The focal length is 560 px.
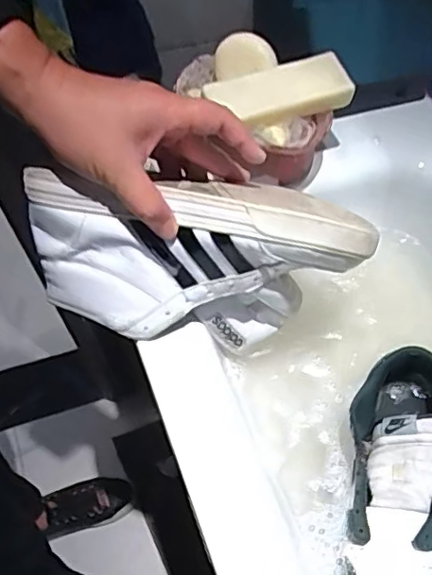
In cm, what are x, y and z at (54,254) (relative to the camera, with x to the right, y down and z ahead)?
(-12.8, -2.0, 50.2)

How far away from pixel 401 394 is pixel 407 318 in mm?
91

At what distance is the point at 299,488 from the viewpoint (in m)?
0.498

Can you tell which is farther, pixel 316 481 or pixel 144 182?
pixel 316 481

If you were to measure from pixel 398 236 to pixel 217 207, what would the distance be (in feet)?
1.014

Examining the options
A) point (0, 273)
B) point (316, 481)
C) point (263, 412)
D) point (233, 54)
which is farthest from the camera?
point (0, 273)

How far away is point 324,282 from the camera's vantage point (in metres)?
0.634

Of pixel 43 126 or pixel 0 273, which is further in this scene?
pixel 0 273

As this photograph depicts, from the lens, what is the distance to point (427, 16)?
641 millimetres

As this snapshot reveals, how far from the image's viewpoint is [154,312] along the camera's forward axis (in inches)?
19.57

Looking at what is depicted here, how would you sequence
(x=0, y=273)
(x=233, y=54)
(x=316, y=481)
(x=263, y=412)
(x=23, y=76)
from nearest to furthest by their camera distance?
(x=23, y=76), (x=316, y=481), (x=263, y=412), (x=233, y=54), (x=0, y=273)

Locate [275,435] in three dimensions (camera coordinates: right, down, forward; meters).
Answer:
(0.059, 0.148, 0.536)

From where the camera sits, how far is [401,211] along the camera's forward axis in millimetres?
664

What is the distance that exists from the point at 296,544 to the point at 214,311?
0.228m

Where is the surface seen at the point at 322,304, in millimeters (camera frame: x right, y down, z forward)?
(120, 22, 623)

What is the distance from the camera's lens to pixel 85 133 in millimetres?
436

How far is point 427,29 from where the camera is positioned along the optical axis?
2.102ft

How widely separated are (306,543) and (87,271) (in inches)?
11.86

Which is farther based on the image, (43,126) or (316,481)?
(316,481)

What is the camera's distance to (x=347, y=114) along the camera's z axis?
680 millimetres

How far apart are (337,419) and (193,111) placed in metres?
0.298

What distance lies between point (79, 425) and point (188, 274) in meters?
0.948

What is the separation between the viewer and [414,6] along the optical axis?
0.640 meters
